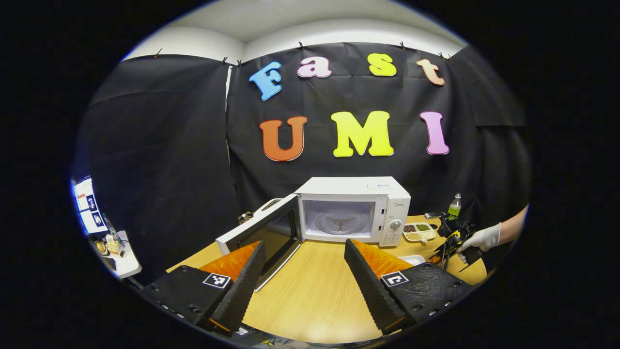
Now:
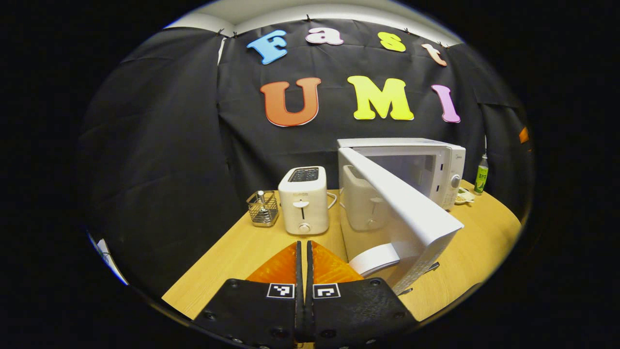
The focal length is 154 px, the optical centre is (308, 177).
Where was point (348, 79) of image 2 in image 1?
[332, 116]
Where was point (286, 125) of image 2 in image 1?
[278, 160]
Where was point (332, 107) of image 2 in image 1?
[316, 145]
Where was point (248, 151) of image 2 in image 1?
[250, 177]
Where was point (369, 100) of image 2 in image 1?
[349, 137]
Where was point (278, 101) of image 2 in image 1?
[273, 138]
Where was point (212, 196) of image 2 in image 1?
[221, 209]
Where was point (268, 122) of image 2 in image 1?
[265, 157]
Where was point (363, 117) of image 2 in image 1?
[341, 154]
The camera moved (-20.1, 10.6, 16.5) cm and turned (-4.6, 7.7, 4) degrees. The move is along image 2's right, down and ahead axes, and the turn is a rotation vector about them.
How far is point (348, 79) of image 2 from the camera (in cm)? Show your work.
In image 1: (332, 116)
Lens distortion: too large to triangulate
Estimated depth ~ 60.7 cm
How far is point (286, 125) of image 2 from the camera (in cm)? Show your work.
In image 1: (278, 160)
Lens distortion: too large to triangulate
Estimated depth ~ 68.3 cm
